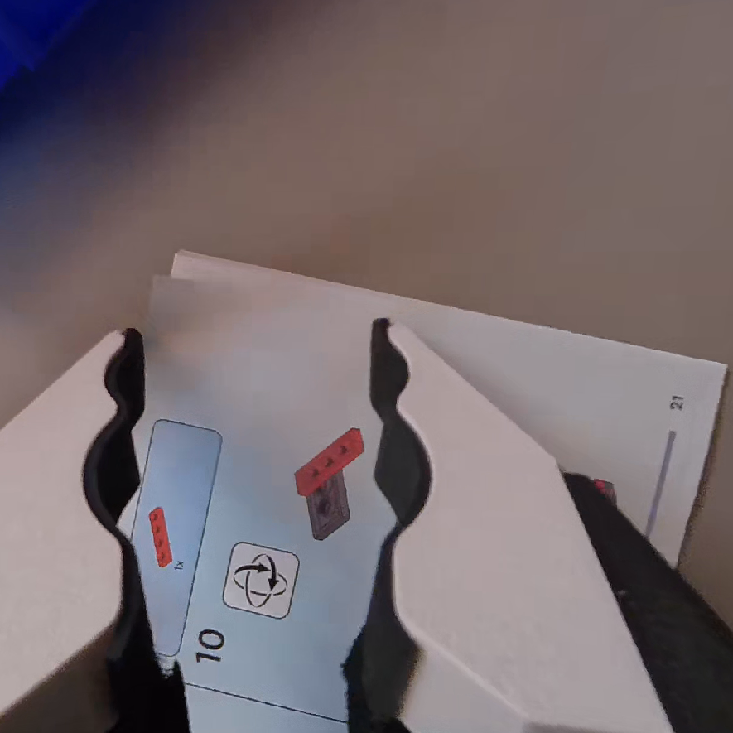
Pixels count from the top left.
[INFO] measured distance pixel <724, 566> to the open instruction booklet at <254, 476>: 4.2in
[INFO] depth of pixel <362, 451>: 6.1in
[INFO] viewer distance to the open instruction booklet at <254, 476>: 6.1in
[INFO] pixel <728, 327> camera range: 6.5in
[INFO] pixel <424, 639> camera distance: 2.8in
